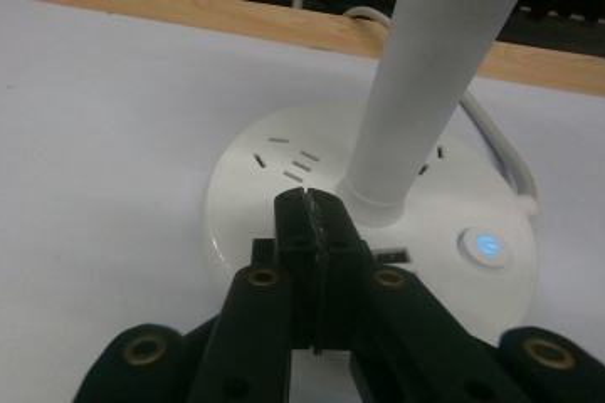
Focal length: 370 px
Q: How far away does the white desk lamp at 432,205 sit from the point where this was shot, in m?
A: That's 0.131 m.
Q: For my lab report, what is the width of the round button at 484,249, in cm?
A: roughly 1.7 cm
